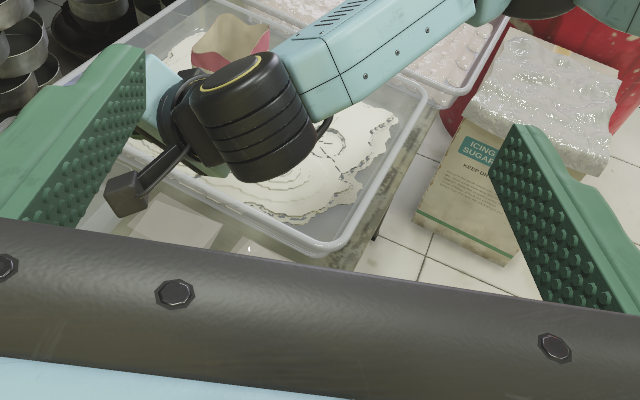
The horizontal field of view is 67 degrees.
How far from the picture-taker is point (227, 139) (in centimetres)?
31.6

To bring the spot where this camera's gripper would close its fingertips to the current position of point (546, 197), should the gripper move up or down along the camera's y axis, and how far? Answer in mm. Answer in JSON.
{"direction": "down", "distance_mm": 25}

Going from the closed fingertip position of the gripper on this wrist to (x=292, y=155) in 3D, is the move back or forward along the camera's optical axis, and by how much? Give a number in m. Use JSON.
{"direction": "forward", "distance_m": 0.174}

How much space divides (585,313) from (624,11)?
1.317 feet

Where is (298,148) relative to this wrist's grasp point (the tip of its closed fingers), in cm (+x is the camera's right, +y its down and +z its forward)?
(-1.8, -0.8, 17.5)

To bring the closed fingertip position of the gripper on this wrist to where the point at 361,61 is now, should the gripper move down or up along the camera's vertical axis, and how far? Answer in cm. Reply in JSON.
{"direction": "up", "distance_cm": 7.1}

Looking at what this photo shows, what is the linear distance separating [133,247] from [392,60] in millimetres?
320

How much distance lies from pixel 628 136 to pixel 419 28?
1.987m

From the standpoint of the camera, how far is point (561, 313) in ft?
0.233

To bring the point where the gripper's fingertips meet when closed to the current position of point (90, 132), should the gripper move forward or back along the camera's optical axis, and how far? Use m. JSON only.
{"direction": "back", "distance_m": 0.044}

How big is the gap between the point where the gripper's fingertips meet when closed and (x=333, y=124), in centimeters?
57.2

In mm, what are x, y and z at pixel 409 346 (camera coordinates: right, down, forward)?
(11, 18, 61)

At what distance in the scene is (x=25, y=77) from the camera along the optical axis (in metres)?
1.316

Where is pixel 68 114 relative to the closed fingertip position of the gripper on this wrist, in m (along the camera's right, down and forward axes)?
(-0.057, 0.008, -0.046)

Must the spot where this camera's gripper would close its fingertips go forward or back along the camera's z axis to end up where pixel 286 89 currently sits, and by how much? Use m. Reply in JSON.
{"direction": "forward", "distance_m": 0.167}

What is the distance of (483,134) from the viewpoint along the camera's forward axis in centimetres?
119.1

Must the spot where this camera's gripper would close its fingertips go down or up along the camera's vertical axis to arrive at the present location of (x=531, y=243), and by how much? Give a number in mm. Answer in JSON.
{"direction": "down", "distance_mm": 38}

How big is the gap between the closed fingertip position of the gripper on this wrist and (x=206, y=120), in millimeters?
181

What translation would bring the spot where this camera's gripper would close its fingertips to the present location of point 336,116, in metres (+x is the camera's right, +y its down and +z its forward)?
(0.021, -0.098, 0.574)

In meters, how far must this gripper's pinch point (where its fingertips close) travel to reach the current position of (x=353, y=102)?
0.204
